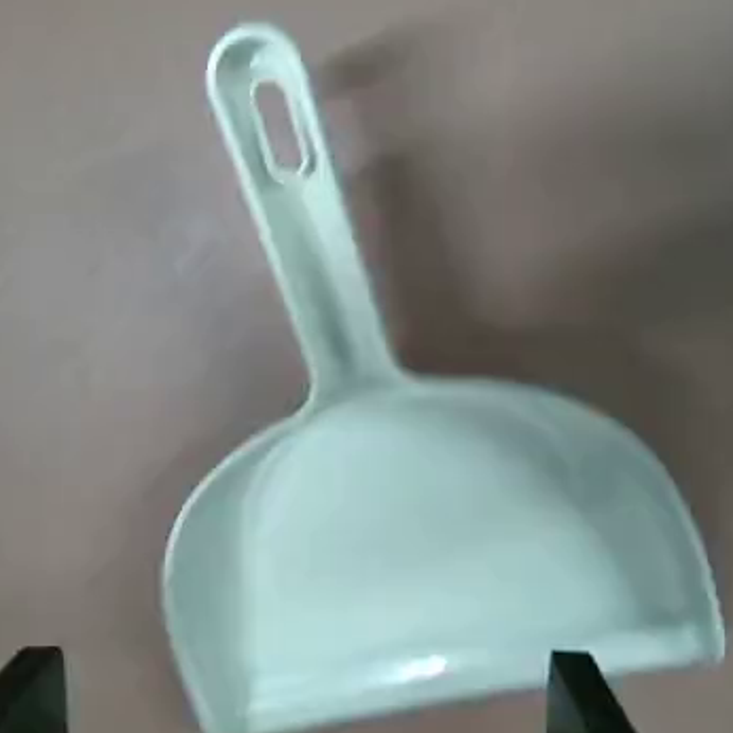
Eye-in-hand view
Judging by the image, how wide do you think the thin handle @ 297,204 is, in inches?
Somewhere near 1.4 in.
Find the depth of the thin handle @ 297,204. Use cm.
Roughly 31.7 cm from the viewpoint.
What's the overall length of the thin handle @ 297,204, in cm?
I'd put the thin handle @ 297,204 at 14.6 cm.
